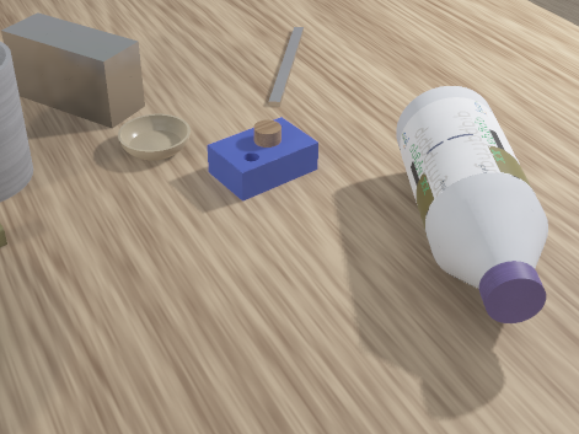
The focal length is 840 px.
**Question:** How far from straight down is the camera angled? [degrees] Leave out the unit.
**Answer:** 53

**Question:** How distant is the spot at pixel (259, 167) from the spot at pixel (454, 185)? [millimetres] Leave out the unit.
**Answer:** 133

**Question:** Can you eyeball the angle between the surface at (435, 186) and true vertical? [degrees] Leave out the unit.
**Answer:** 34

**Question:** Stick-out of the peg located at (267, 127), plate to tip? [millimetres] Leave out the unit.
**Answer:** 10

